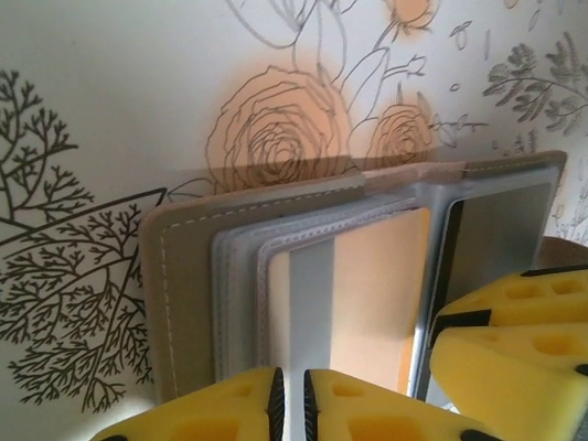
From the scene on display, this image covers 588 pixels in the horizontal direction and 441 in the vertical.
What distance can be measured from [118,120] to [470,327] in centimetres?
10.2

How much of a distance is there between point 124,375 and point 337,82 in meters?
0.081

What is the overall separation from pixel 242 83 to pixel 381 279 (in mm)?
60

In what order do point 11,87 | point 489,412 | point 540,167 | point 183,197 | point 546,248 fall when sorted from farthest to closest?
point 546,248, point 540,167, point 489,412, point 183,197, point 11,87

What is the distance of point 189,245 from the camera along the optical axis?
0.277 feet

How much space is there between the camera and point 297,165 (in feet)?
0.335

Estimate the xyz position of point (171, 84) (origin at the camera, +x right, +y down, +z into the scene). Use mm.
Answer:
(-22, -25, 79)

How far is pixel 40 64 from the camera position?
0.215ft

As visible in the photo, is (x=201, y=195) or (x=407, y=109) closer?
(x=201, y=195)

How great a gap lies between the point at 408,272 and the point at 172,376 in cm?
6.9

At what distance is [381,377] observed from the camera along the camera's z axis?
128mm

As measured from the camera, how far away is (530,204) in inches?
6.35

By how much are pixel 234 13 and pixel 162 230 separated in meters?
0.044

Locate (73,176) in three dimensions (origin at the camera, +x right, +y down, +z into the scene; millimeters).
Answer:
(-38, -7, 73)

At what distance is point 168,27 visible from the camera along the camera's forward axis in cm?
7.6

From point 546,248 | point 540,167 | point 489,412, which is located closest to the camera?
point 489,412

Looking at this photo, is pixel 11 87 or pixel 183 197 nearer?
pixel 11 87

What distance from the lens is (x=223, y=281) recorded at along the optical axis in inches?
3.49

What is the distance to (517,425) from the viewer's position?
10.1 cm

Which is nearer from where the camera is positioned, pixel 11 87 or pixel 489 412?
pixel 11 87

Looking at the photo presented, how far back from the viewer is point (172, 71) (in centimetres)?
7.8

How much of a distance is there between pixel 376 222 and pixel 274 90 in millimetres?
39

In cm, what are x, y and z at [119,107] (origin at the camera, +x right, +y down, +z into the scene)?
(-3.0, -2.0, 7.4)
